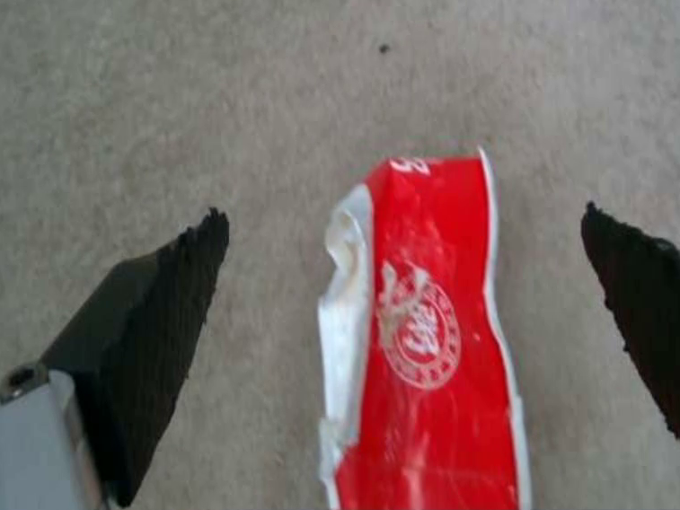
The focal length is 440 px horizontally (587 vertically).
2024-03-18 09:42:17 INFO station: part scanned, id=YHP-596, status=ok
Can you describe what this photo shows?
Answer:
A crumpled red and white wrapper or flattened carton with a round white emblem lies on a plain grey-beige surface. Dark gripper fingers reach in from the left and right edges of the view. The image is slightly blurry, and there is a small dark speck on the surface near the top.
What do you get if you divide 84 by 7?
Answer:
Dividing 84 by 7 gives 12.
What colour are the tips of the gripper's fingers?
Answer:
Black or very dark
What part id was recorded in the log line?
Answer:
YHP-596
Distance from camera: which is greater, the red-white snack wrapper at pixel (431, 345) or the point at (191, 183)?
Answer:
the point at (191, 183)
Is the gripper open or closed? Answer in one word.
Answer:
Open
